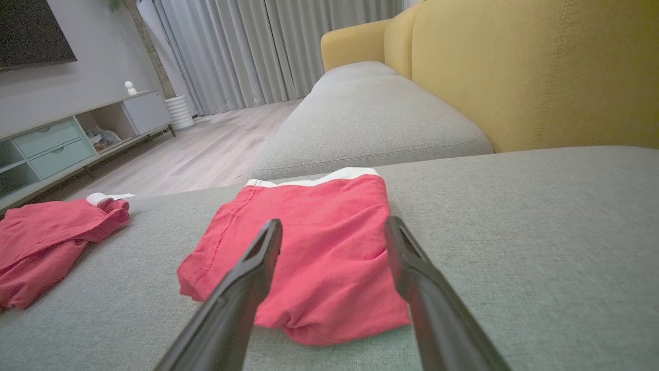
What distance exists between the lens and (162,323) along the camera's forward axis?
7.68 inches

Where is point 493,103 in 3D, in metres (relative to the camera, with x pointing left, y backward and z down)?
(-0.358, -0.547, -0.227)

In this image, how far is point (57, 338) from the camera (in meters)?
0.202

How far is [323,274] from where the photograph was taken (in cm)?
17.1

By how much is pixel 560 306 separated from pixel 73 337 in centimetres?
36.2

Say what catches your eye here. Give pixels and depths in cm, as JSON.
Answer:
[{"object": "folded garment", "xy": [314, 242], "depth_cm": 19.8}, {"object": "TV cabinet", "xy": [62, 139], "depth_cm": 167.3}]

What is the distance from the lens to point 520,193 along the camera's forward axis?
258 millimetres

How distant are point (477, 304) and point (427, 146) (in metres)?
0.422

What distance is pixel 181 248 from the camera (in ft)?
0.899

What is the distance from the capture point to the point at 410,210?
25.9cm

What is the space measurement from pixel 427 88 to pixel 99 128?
2662 mm

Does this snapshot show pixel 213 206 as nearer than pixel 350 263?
No

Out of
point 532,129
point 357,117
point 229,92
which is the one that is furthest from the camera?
point 229,92

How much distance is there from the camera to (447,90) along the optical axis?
2.716ft

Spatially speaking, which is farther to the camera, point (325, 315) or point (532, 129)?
point (532, 129)

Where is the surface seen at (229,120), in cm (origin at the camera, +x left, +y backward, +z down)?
(117.4, -296.0, -100.6)

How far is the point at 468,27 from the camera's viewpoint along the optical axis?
63.8 cm

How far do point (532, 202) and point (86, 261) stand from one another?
0.491 metres
